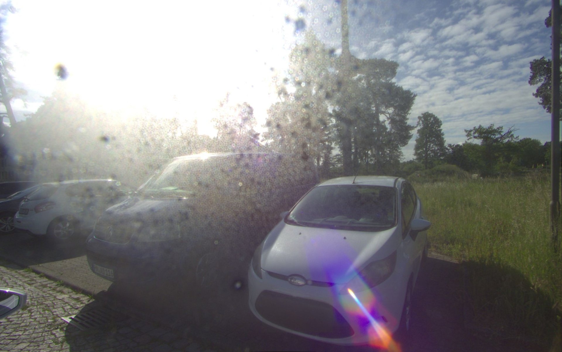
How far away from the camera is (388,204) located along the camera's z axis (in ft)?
16.5

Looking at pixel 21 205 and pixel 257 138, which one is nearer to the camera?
pixel 21 205

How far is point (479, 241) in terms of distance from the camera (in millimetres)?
5099

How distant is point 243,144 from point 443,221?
5410cm

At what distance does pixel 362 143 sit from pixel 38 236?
5583cm

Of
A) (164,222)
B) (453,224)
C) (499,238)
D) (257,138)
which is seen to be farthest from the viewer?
(257,138)

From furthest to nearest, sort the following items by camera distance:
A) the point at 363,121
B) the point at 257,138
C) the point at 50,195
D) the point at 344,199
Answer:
the point at 257,138 → the point at 363,121 → the point at 50,195 → the point at 344,199

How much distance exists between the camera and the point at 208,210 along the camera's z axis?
387 cm

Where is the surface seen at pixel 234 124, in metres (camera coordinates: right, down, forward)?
(-10.40, -12.20, 64.34)

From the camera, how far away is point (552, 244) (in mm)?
3254

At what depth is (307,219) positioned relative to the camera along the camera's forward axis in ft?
12.4

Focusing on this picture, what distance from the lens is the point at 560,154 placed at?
3.46m

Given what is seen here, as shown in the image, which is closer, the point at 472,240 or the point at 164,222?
the point at 164,222

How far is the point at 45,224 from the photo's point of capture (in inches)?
267

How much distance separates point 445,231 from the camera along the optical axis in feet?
18.9

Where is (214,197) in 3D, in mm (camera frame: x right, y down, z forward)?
(-926, 216, 3970)

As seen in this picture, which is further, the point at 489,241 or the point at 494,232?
the point at 494,232

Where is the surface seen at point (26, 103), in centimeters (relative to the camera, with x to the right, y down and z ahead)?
(-3016, -883, 3397)

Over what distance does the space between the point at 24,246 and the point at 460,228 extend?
31.8 feet

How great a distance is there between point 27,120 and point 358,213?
26.8 m

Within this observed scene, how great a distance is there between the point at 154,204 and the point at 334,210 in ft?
8.71

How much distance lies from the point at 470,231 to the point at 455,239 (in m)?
0.34

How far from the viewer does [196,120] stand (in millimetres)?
34629
